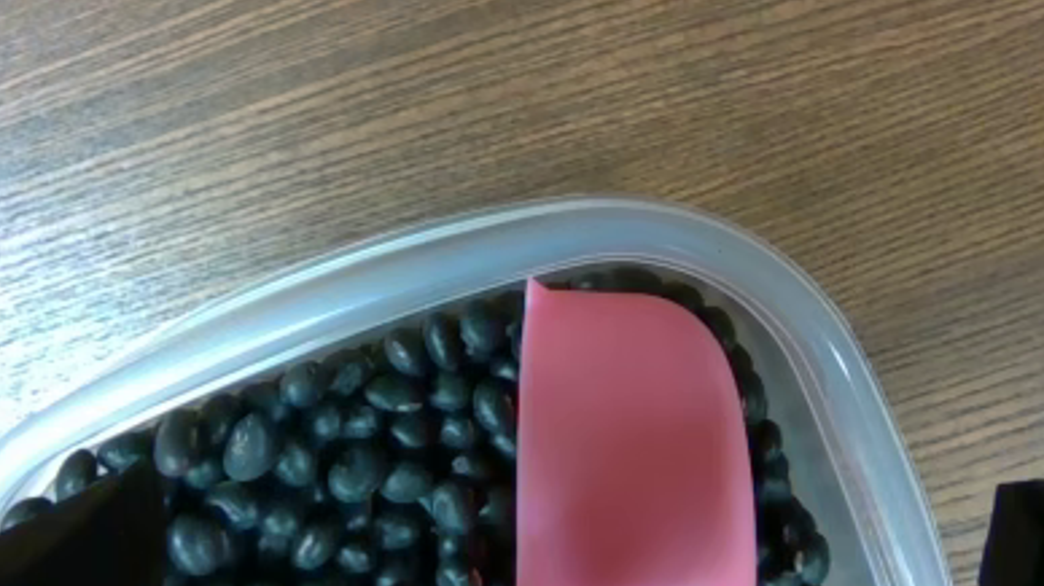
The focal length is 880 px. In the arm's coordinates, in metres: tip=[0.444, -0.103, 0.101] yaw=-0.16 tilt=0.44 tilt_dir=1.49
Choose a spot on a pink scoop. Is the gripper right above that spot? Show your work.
Pink scoop: pixel (636, 579)
Spot straight below the gripper: (597, 433)
Gap right in the picture: about 0.006 m
Gap up in the picture: about -0.020 m
Picture right, in the arm's axes = (cos(yaw), sin(yaw)) = (cos(-0.16), sin(-0.16)) = (0.987, -0.159)
Picture up, in the arm's axes = (-sin(yaw), cos(yaw)) = (0.159, 0.987)
Move = gap right * picture right + gap up * picture up = 0.006 * (0.987, -0.159) + (-0.020) * (0.159, 0.987) = (0.003, -0.021) m
Target = tip + move = (0.444, -0.103) + (0.003, -0.021) = (0.447, -0.124) m
Length of the move = sqrt(0.003^2 + (-0.021)^2) = 0.021 m
Lined up (within 0.02 m)? 0.021 >= 0.02, so no
